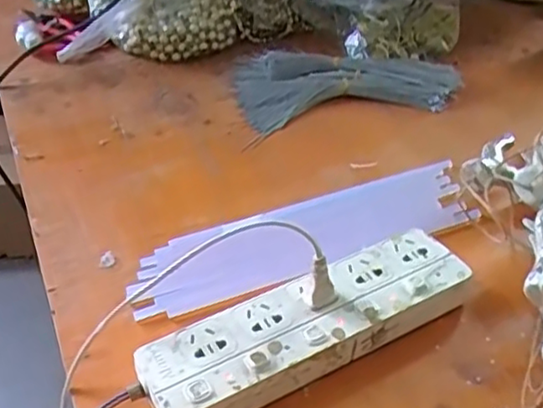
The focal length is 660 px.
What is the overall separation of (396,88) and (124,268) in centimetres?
40.5

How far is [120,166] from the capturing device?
2.222 ft

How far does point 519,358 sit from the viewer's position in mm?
480

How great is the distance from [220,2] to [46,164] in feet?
1.203

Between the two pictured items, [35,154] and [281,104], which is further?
[281,104]

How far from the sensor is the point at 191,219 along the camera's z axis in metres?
0.598

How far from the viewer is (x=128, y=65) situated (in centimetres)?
89.8

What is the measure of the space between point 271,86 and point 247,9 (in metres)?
0.186

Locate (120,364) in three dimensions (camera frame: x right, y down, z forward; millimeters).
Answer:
(-114, 121, 495)

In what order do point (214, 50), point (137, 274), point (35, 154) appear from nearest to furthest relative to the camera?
point (137, 274), point (35, 154), point (214, 50)

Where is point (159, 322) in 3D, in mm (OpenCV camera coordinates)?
(-87, 92, 513)

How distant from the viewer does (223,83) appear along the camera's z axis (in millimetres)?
837

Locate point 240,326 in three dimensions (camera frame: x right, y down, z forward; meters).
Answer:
(-0.021, 0.086, 0.464)

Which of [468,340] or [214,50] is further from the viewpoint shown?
[214,50]

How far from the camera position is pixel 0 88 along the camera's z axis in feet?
2.765

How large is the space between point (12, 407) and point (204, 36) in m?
0.752

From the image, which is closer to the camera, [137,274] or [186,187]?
[137,274]

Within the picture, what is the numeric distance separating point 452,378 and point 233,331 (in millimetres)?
156

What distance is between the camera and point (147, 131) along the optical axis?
0.752m

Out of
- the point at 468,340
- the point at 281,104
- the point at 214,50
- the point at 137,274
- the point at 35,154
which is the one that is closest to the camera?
the point at 468,340

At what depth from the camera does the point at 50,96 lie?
2.657 ft

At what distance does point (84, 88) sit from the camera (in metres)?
0.834

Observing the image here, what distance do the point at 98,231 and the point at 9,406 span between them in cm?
75.0
